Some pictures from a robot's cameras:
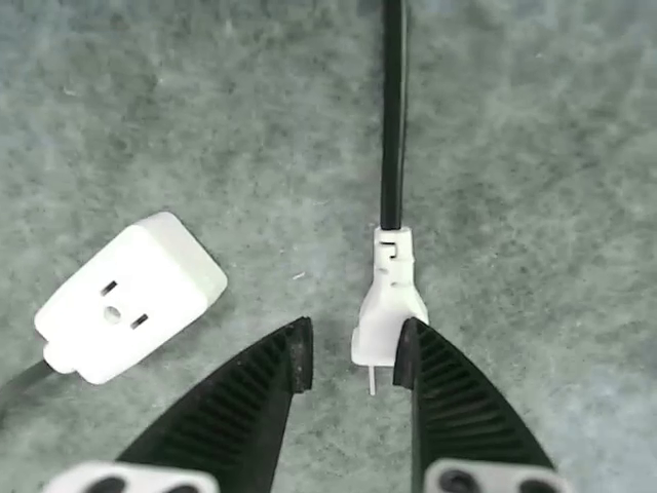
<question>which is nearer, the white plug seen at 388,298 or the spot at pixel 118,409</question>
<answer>The white plug seen at 388,298.</answer>
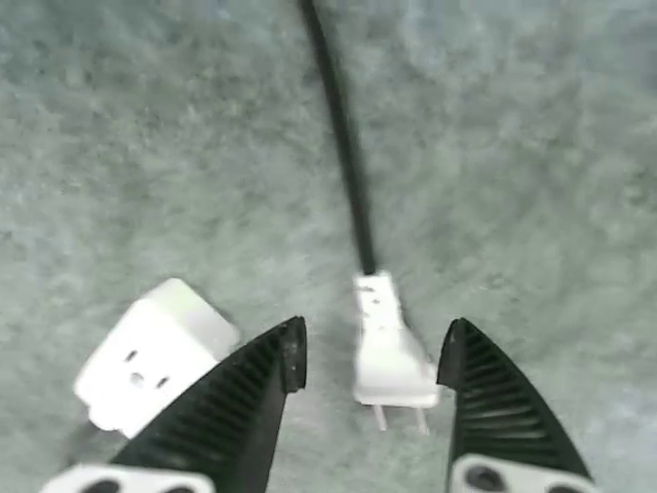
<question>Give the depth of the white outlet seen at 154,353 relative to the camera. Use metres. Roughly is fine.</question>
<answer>0.14 m.</answer>
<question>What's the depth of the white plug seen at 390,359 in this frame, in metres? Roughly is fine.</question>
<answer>0.13 m.</answer>
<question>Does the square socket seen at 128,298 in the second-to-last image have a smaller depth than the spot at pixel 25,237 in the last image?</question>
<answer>Yes.</answer>
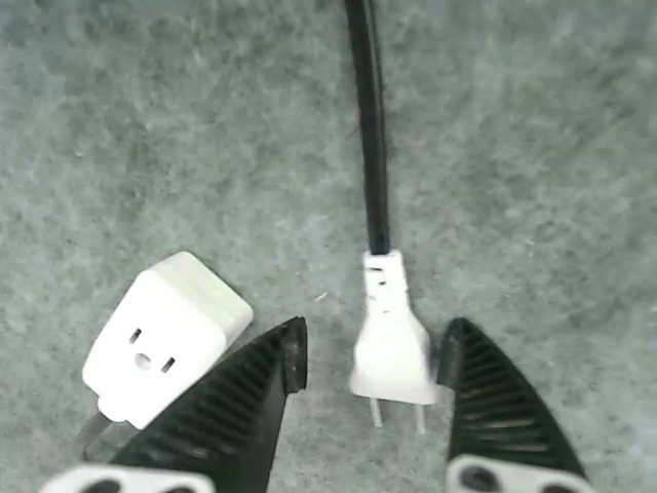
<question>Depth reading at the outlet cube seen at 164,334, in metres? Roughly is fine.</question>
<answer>0.12 m.</answer>
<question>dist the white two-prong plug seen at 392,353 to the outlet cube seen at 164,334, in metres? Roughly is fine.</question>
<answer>0.06 m.</answer>
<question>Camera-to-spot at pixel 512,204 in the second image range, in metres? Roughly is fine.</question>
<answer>0.12 m.</answer>
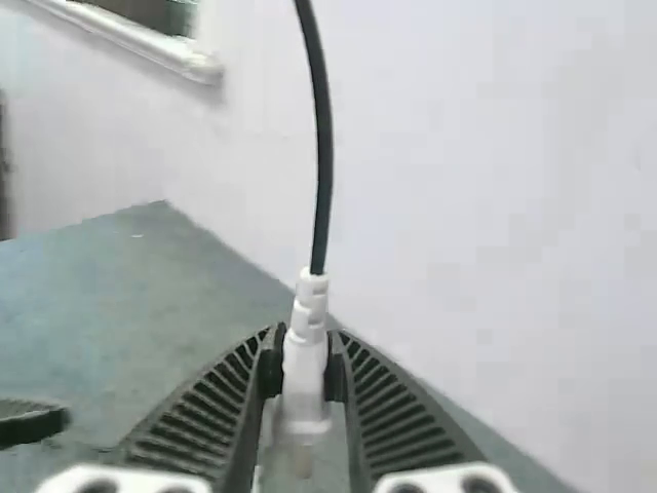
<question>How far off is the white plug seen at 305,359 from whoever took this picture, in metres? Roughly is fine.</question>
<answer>0.12 m.</answer>
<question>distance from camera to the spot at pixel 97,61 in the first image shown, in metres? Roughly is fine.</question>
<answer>0.12 m.</answer>
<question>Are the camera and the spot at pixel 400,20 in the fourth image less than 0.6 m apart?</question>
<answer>Yes.</answer>
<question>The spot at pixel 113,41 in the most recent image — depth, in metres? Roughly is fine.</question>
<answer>0.71 m.</answer>
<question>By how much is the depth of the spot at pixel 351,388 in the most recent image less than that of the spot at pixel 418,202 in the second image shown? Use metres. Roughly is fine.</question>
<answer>0.02 m.</answer>
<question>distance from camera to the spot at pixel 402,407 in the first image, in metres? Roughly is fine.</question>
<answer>0.16 m.</answer>
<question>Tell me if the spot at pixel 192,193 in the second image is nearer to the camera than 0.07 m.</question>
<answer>No.</answer>
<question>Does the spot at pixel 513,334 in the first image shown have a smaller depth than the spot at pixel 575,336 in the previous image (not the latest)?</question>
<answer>No.</answer>
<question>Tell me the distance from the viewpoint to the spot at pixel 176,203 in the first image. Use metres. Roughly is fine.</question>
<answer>0.13 m.</answer>
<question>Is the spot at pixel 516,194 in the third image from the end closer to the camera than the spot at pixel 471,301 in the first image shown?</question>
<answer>Yes.</answer>
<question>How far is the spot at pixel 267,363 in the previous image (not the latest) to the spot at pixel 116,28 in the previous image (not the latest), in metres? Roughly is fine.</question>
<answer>0.09 m.</answer>
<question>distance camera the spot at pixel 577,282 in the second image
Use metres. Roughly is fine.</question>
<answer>0.12 m.</answer>
